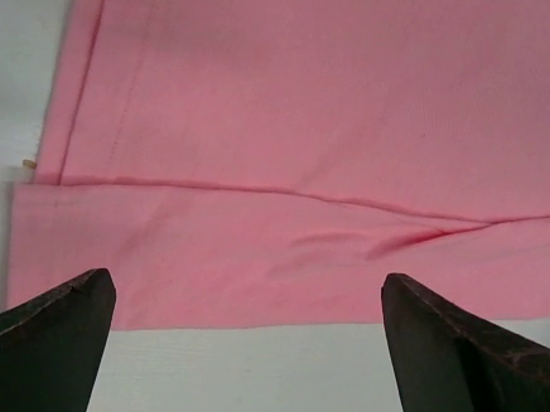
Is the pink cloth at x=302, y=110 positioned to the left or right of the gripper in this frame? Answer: Right.
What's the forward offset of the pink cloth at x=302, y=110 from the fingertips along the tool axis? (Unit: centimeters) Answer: Around 11.0 cm.
